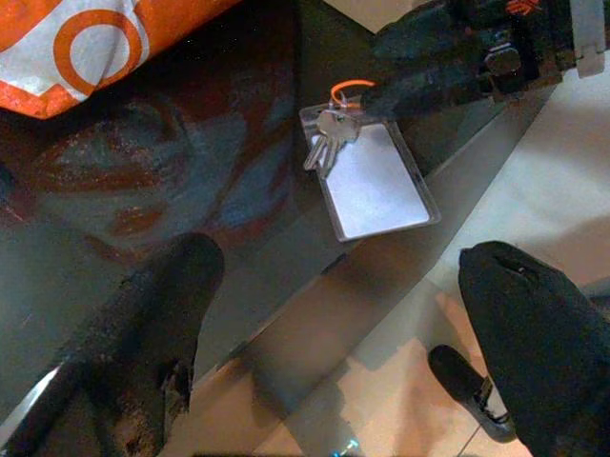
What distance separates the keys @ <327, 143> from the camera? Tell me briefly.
From the lens, the keys @ <327, 143> are about 26.0 cm away.
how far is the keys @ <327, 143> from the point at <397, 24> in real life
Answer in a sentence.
A straight line from the point at <397, 24> to the keys @ <327, 143> would be 8.2 cm long.
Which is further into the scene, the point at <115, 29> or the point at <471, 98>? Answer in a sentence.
Comparing the point at <115, 29> with the point at <471, 98>, the object at greater depth is the point at <115, 29>.
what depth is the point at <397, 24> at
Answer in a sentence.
In this image, the depth of the point at <397, 24> is roughly 21.0 cm.
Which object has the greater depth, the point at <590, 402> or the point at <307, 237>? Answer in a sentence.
Between the point at <590, 402> and the point at <307, 237>, the more distant from the lens is the point at <307, 237>.
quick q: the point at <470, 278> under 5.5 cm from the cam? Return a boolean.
false
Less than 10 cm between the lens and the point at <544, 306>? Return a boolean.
true
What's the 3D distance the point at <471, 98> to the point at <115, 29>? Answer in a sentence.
The distance of the point at <471, 98> from the point at <115, 29> is about 24.5 cm.
